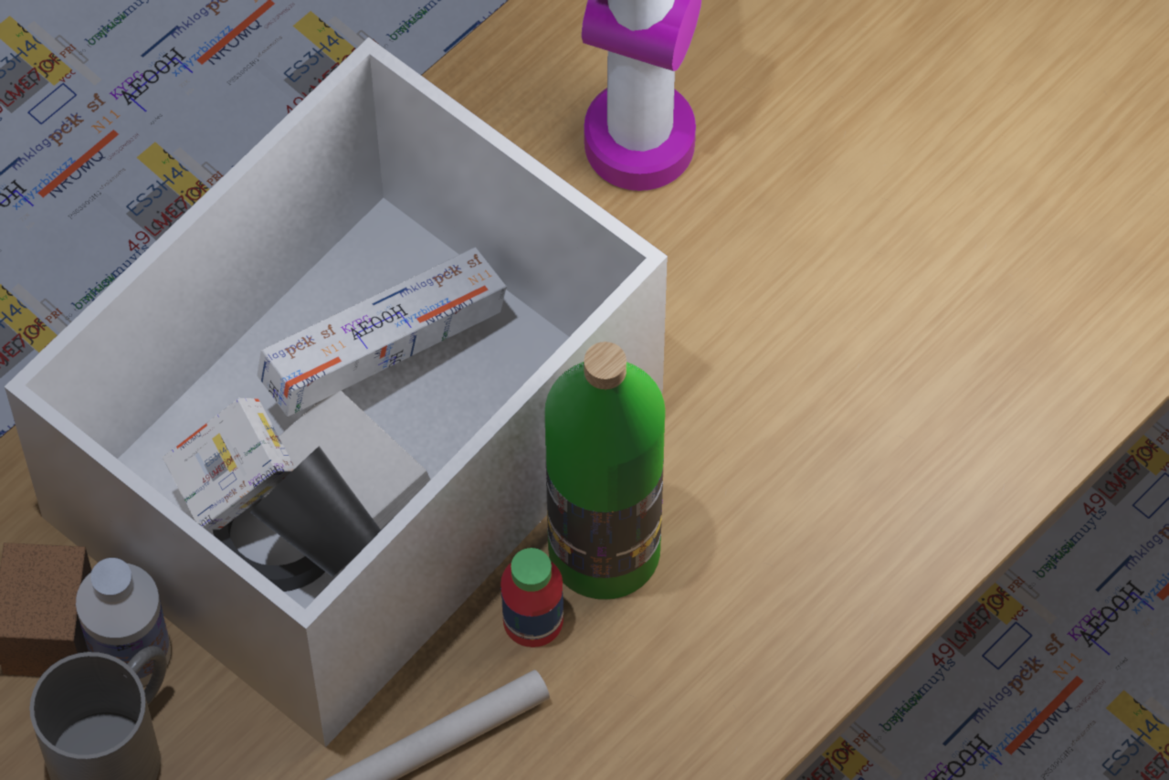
From the camera, how far is pixel (1087, 645) (metres)? -> 3.87
How far does the camera sit from the cup at (318, 513) (metres)? -> 2.90
is the bottle at (121, 613) further away than 6 metres from cam
Answer yes or no. -> No
Could you estimate how far the box at (228, 463) is from the camera (metres)? -> 2.95
How far into the scene is pixel (287, 378), counting from the camera (metres)? -> 2.97
How far is pixel (583, 347) from me, looking through this camera (metres)? -> 2.86
Tell me the distance from the viewpoint to pixel (1154, 7). (in metres) -> 3.26
